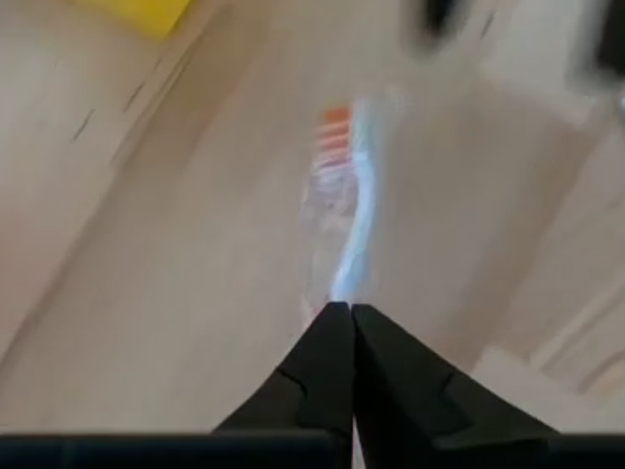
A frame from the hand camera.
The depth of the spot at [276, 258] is 7.1 inches.
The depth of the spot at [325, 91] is 7.4 inches.
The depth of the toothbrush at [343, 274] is 7.1 inches.
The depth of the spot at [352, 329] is 3.6 inches.
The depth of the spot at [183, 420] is 6.9 inches.
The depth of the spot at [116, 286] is 7.1 inches.
